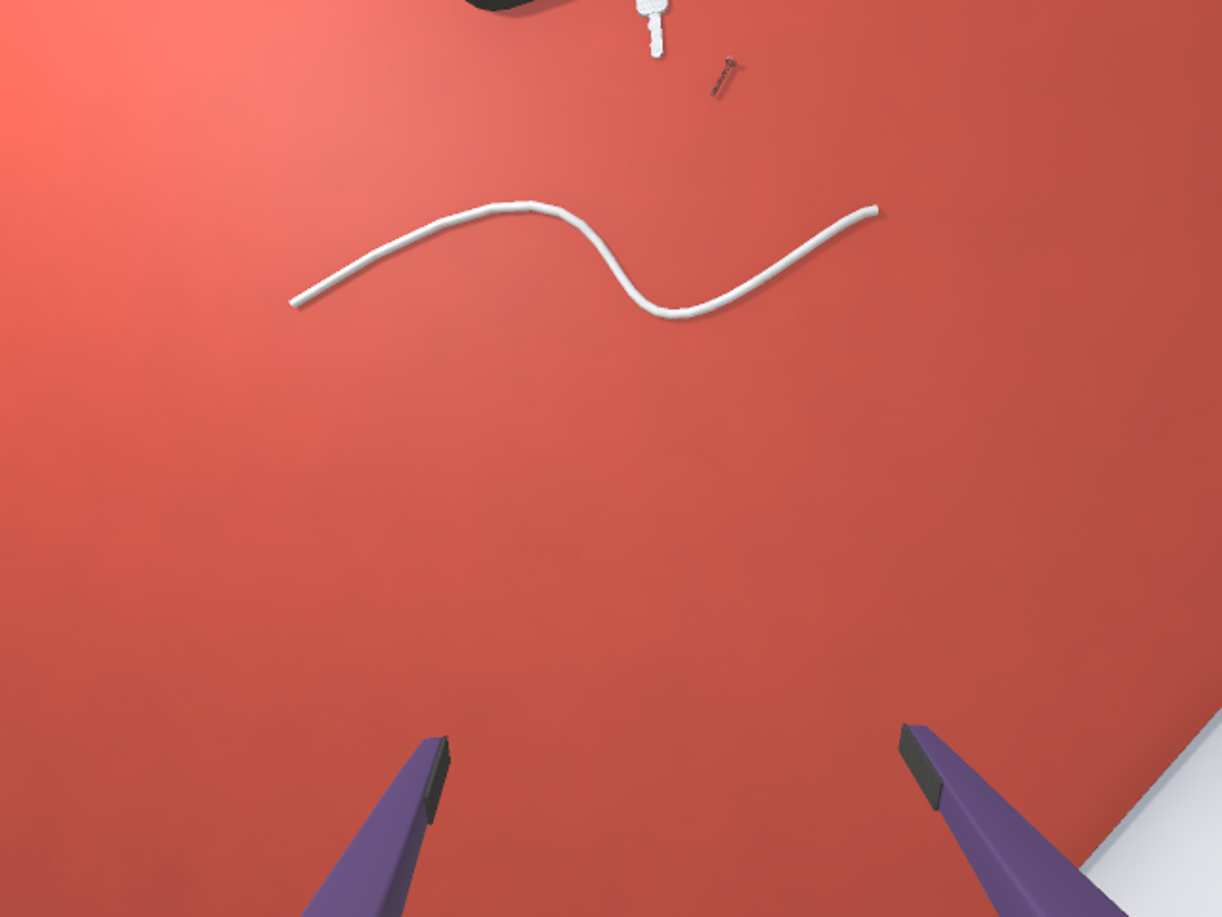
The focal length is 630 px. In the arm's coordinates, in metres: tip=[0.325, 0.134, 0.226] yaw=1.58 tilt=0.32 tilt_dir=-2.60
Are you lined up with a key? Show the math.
Key: pixel (653, 27)
Spot straight below the gripper: (695, 543)
Gap right in the picture ~ -0.021 m
Gap up in the picture ~ 0.318 m
Picture right, in the arm's axes = (cos(yaw), sin(yaw)) = (cos(1.58), sin(1.58)) = (-0.009, 1.000)
Picture up, in the arm's axes = (-sin(yaw), cos(yaw)) = (-1.000, -0.009)
Move = gap right * picture right + gap up * picture up = -0.021 * (-0.009, 1.000) + 0.318 * (-1.000, -0.009) = (-0.318, -0.024) m
Goal = tip + move = (0.325, 0.134) + (-0.318, -0.024) = (0.007, 0.110) m
Distance to move = sqrt((-0.318)**2 + (-0.024)**2) = 0.319 m
Lined up (within 0.02 m)? 0.319 >= 0.02, so no
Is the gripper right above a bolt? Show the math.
Bolt: pixel (730, 63)
Spot straight below the gripper: (695, 543)
Gap right in the picture ~ 0.025 m
Gap up in the picture ~ 0.291 m
Picture right, in the arm's axes = (cos(yaw), sin(yaw)) = (cos(1.58), sin(1.58)) = (-0.009, 1.000)
Picture up, in the arm's axes = (-sin(yaw), cos(yaw)) = (-1.000, -0.009)
Move = gap right * picture right + gap up * picture up = 0.025 * (-0.009, 1.000) + 0.291 * (-1.000, -0.009) = (-0.291, 0.022) m
Goal = tip + move = (0.325, 0.134) + (-0.291, 0.022) = (0.034, 0.156) m
Distance to move = sqrt((-0.291)**2 + 0.022**2) = 0.292 m
Lined up (within 0.02 m)? 0.292 >= 0.02, so no
